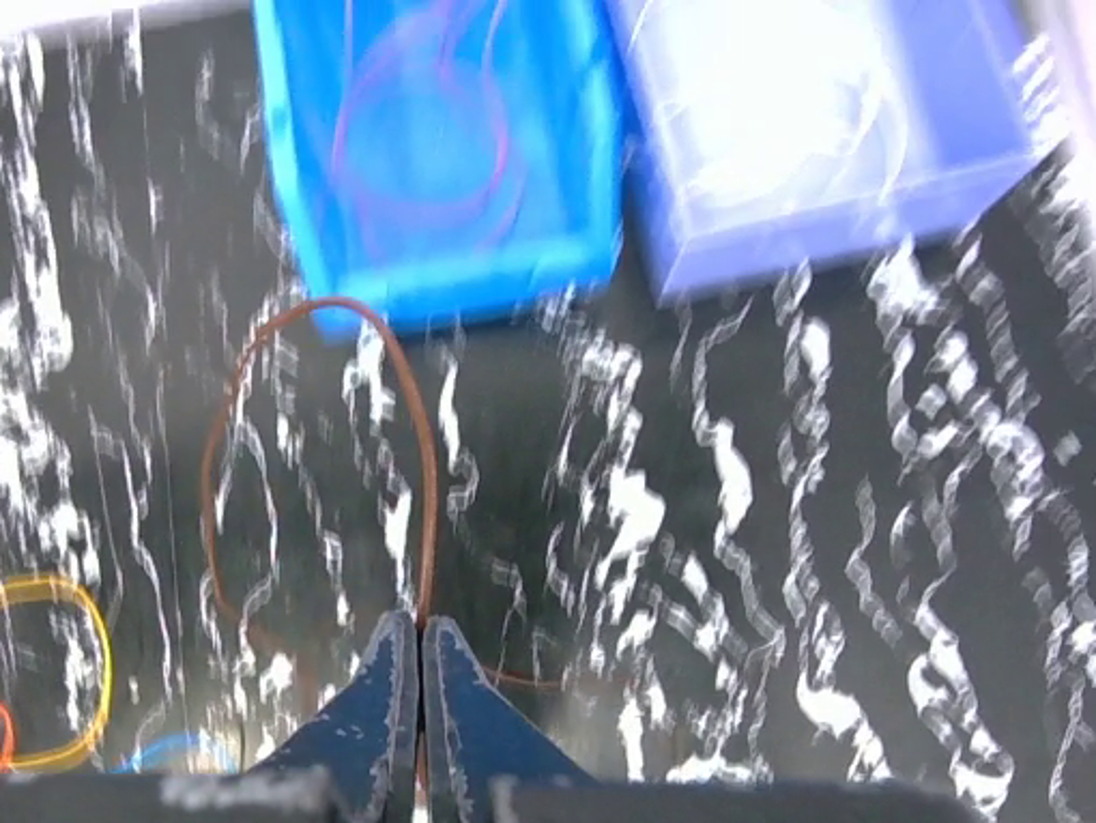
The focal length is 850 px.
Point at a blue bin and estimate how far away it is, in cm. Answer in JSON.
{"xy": [460, 192], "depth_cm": 47.1}
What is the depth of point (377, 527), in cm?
45.5
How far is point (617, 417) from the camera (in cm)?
45.0
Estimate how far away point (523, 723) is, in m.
0.095
